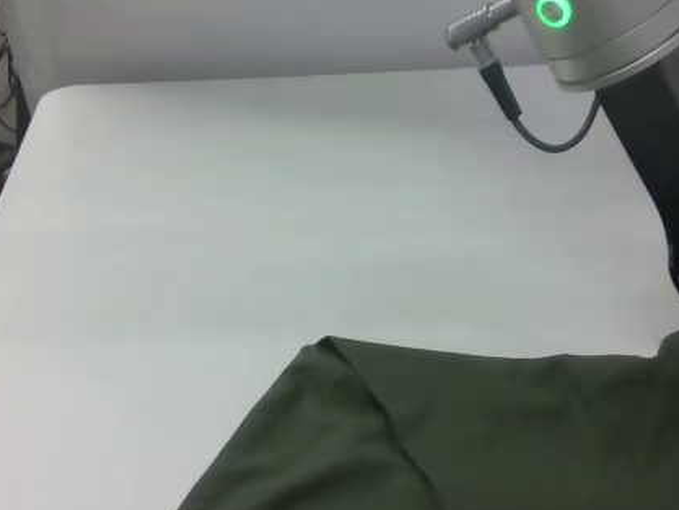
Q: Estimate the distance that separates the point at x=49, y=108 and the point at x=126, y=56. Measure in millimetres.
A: approximately 76 millimeters
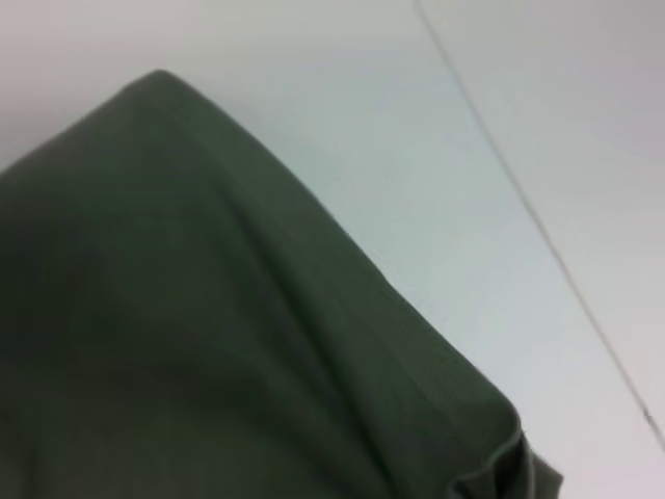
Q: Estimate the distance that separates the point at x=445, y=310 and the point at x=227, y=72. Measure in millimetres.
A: approximately 178 millimeters
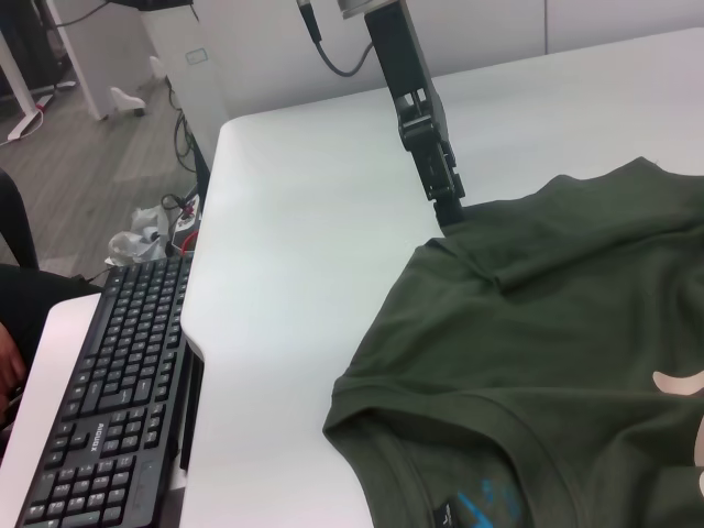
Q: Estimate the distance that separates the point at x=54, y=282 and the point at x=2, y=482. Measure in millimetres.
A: approximately 415 millimeters
